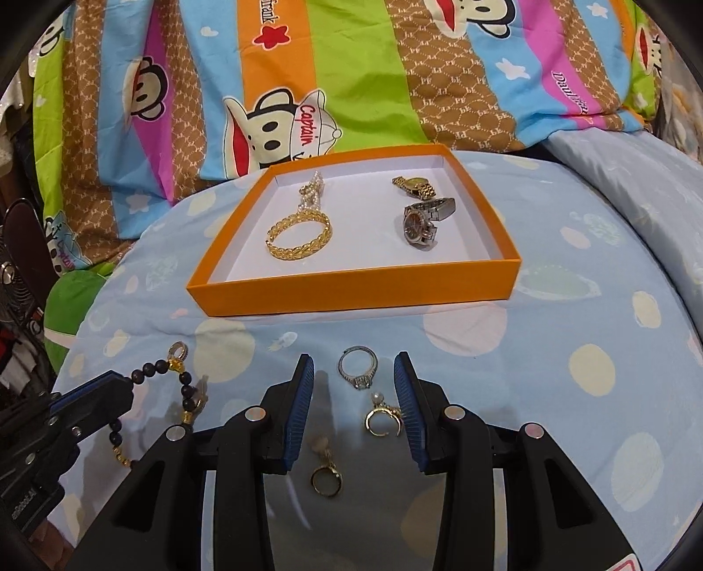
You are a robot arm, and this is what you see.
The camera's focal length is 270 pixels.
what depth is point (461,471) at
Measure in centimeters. Roughly 5.3 cm.
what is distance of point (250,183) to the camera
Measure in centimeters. 33.6 cm.
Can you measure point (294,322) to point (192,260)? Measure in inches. That's roughly 6.3 in.
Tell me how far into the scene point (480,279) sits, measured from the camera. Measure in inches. Around 5.4 in.
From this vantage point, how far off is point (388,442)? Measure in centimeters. Maybe 10.9 cm.
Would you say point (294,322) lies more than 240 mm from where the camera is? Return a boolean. false
